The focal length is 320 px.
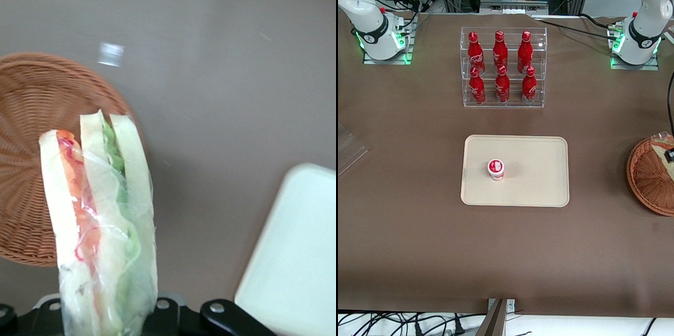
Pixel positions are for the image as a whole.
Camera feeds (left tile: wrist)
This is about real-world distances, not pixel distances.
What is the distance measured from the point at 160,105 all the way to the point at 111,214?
13.62 inches

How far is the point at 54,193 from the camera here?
140 mm

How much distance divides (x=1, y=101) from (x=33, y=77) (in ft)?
0.206

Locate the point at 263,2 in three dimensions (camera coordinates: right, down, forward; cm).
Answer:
(12.8, -22.5, 43.7)

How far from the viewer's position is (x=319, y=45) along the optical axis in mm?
453

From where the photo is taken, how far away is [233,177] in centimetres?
48.4

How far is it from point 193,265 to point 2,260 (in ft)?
1.018

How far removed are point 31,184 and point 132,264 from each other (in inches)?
15.40

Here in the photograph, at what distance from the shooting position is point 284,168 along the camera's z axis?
48.5 cm

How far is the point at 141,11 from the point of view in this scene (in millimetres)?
429

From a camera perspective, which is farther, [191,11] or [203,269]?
[203,269]

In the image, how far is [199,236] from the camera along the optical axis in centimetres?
50.0

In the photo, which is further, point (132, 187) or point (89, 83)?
point (89, 83)

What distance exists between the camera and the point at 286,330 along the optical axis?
537 millimetres

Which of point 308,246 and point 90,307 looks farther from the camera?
point 308,246

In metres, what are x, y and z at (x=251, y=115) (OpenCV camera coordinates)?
(0.118, -0.076, 0.467)

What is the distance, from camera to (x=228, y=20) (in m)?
0.439
